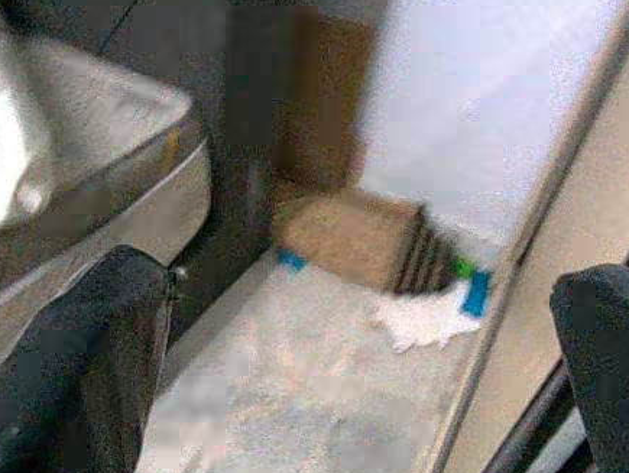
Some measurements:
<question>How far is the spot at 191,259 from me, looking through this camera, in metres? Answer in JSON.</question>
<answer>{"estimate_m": 0.937}</answer>
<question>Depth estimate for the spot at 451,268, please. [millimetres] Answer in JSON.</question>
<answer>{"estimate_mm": 1168}</answer>
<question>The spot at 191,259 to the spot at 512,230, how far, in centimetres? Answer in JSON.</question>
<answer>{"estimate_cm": 62.6}</answer>
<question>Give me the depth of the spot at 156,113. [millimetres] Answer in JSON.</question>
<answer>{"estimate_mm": 827}</answer>
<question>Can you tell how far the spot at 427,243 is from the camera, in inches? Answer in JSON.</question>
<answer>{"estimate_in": 45.9}</answer>
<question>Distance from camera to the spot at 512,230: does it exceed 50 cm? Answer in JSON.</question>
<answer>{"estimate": true}</answer>
